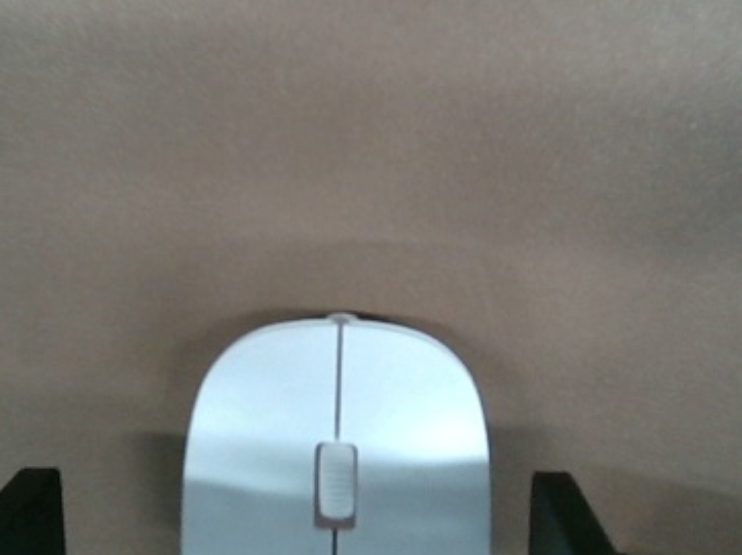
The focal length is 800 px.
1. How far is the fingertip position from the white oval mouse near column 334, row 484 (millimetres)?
29
